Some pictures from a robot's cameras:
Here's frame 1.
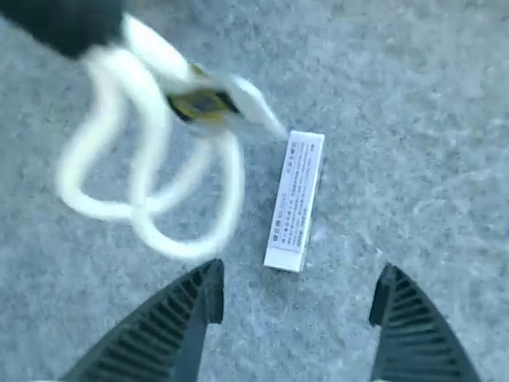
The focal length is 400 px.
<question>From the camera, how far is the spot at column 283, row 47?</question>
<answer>Around 20.5 cm.</answer>
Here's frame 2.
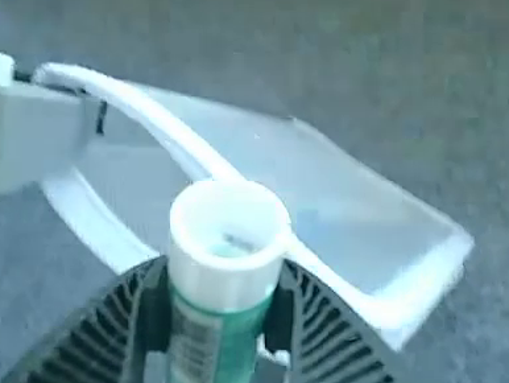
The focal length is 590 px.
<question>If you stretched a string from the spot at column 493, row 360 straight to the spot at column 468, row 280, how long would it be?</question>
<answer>Around 4.4 cm.</answer>
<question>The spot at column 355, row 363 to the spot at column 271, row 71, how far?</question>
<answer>Around 37.4 cm.</answer>
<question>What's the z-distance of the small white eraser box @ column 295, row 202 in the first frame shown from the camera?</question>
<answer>Around 17.1 cm.</answer>
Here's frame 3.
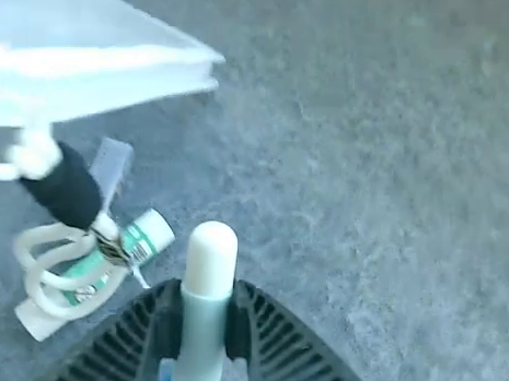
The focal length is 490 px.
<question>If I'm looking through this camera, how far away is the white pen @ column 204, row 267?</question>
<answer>Around 11.7 cm.</answer>
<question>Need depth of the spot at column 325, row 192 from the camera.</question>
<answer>Around 29.0 cm.</answer>
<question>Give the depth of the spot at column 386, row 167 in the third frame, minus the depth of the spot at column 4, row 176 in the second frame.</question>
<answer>16.4 cm.</answer>
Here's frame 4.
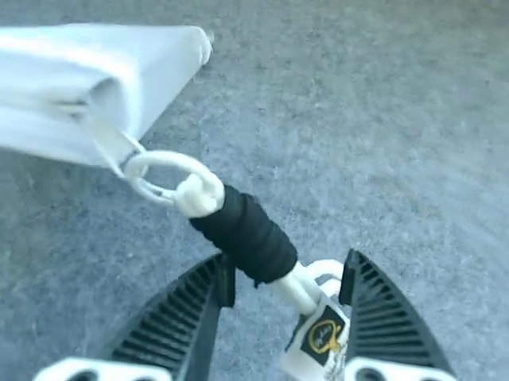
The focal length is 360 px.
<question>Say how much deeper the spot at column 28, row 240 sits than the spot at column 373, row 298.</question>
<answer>Around 10.5 cm.</answer>
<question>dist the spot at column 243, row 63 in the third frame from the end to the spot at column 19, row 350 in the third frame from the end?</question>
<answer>Around 25.7 cm.</answer>
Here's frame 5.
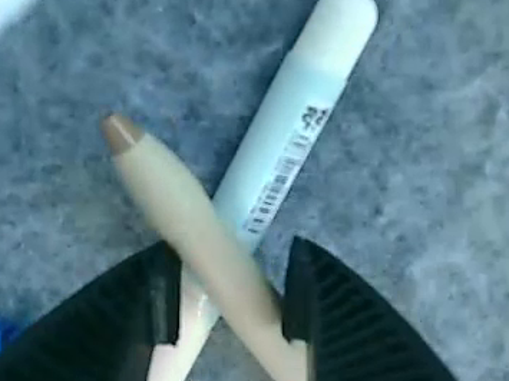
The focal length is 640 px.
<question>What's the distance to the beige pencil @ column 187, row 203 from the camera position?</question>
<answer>Around 12.0 cm.</answer>
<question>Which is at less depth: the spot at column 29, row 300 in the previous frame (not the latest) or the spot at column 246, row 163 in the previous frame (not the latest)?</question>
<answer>The spot at column 29, row 300 in the previous frame (not the latest).</answer>
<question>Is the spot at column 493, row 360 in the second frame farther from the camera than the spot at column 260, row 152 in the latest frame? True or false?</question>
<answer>True.</answer>
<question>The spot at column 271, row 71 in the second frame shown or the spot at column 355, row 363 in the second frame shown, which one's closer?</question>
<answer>The spot at column 355, row 363 in the second frame shown.</answer>
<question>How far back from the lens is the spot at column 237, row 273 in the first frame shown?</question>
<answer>Around 18.4 cm.</answer>
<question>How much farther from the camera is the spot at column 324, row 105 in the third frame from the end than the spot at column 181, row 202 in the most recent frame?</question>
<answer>19.6 cm.</answer>
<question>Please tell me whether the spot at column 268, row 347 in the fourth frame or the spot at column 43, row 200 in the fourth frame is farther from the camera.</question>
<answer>The spot at column 43, row 200 in the fourth frame.</answer>
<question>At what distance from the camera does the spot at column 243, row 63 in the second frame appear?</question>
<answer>Around 46.2 cm.</answer>
